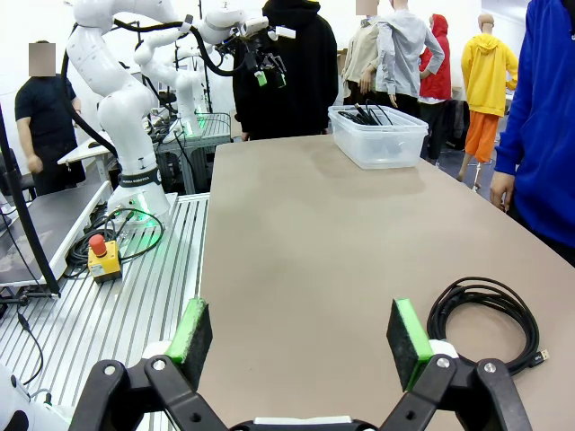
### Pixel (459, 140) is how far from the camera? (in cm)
around 379.3 cm

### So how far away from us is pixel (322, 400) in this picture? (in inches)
around 10.9 in

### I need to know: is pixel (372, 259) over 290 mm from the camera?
yep

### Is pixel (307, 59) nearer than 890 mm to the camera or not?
nope

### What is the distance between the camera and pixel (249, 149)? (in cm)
around 102.7 cm

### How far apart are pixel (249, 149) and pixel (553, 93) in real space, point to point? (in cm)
around 88.0 cm

